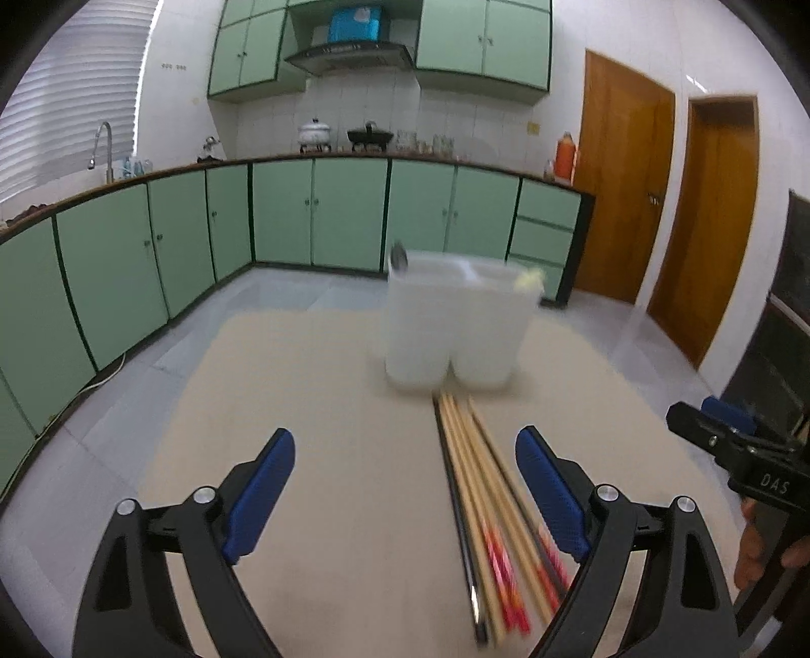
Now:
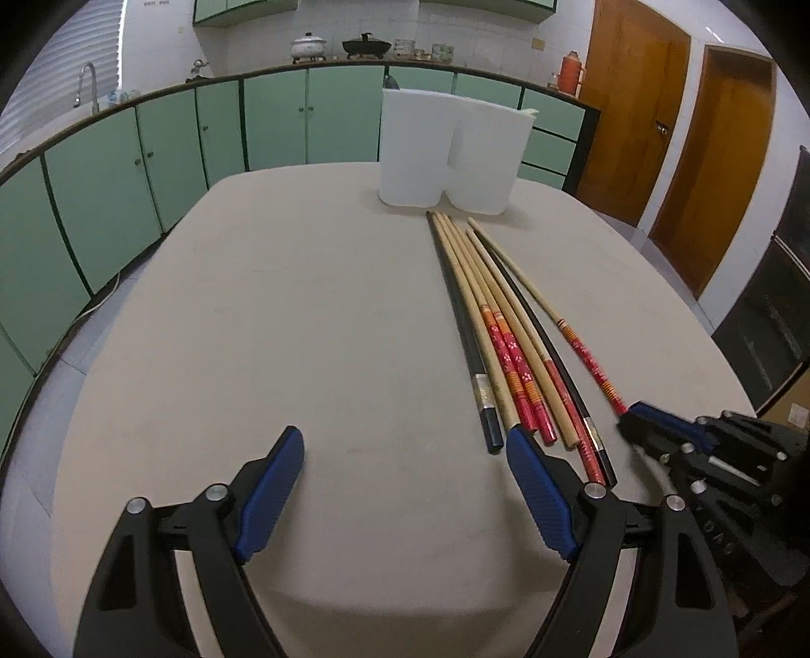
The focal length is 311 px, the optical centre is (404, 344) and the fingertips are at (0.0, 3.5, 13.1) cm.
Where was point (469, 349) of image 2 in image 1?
[467, 562]
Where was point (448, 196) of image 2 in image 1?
[453, 366]
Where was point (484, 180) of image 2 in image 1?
[488, 358]
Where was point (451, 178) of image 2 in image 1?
[457, 351]
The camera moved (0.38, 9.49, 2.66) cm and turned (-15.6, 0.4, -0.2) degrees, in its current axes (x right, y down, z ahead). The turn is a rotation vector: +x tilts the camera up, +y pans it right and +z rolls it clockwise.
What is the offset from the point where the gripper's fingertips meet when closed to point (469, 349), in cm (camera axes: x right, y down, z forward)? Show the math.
In image 1: (467, 562)
Lens distortion: too large to triangulate
Depth: about 16.9 cm
Right of the camera = (x - centre x) * depth / focal length = (469 - 404) * 16.9 / 311 = 3.5 cm
Down from the camera = (y - centre y) * depth / focal length = (349 - 344) * 16.9 / 311 = 0.3 cm
Offset = (right, down, depth) - fingertips = (3.5, 0.3, 16.9) - (0.0, 3.5, 13.1) = (3.5, -3.2, 3.8) cm
Would the fingertips close on that exact spot? no
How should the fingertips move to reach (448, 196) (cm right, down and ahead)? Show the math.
In image 1: (453, 366)
Lens distortion: too large to triangulate
Depth: about 30.8 cm
Right of the camera: about 4.8 cm
Down from the camera: about -16.1 cm
Offset = (right, down, depth) - fingertips = (4.8, -16.1, 30.8) - (0.0, 3.5, 13.1) = (4.8, -19.6, 17.7) cm
Would the fingertips close on that exact spot? no
